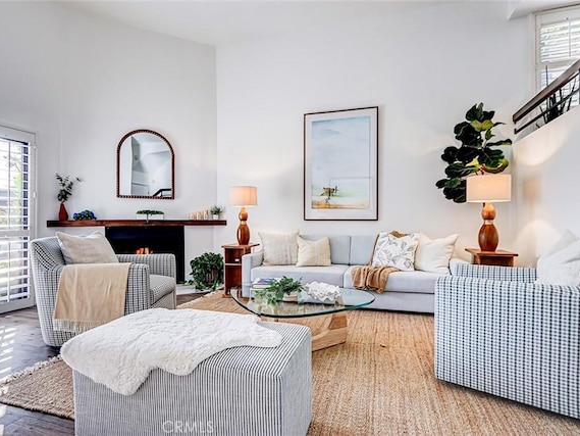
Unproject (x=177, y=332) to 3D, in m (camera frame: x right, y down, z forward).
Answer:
(-0.51, 0.52, 1.56)

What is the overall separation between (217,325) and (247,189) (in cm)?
284

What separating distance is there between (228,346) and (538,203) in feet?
10.9

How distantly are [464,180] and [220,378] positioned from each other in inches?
136

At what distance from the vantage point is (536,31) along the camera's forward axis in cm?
389

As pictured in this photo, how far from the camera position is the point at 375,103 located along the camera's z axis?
14.4ft

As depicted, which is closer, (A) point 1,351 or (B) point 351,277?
(A) point 1,351

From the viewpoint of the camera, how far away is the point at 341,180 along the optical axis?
4483 mm

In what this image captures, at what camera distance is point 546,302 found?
1680 millimetres

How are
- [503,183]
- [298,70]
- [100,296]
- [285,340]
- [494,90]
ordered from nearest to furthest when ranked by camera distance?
[285,340]
[100,296]
[503,183]
[494,90]
[298,70]

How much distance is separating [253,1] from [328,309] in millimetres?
3728

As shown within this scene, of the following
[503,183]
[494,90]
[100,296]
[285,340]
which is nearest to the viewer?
[285,340]

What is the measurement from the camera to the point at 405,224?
14.0 ft

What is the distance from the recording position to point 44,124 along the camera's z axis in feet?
13.3

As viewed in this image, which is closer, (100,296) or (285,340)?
(285,340)

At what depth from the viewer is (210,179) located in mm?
5053

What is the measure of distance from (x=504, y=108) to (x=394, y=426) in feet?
12.6

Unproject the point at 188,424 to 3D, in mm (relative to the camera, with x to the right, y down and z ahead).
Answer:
(-401, 811, 1339)

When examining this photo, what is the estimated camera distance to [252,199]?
4376mm

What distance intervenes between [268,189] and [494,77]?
3108 millimetres

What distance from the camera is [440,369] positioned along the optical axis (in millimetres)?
2016

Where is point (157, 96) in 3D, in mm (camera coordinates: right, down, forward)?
(-1874, -1716, 4811)

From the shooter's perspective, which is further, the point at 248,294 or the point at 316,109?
the point at 316,109
